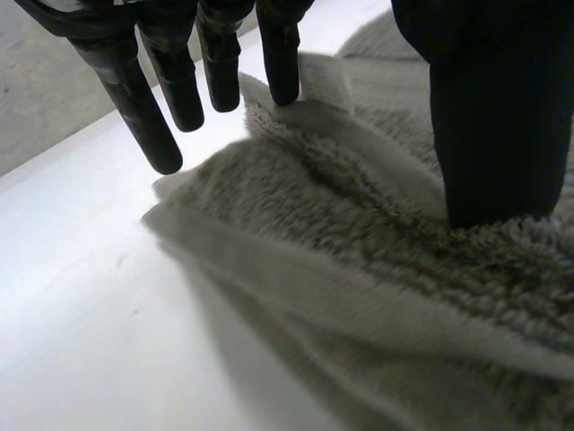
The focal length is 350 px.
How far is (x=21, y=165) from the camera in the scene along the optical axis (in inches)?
22.45

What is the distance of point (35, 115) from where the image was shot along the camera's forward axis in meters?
0.569

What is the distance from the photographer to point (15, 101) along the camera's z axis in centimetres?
55.0

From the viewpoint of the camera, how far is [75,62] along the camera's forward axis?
570mm

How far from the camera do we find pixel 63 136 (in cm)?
59.6

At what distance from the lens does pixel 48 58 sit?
21.74 inches

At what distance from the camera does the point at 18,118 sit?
560 mm

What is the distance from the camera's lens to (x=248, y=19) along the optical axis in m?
0.678

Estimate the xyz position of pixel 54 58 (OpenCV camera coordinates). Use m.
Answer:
(-0.372, -0.254, 0.555)

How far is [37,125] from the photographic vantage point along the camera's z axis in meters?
0.575

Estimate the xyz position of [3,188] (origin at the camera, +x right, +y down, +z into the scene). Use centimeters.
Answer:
(-41.1, -4.4, 50.4)
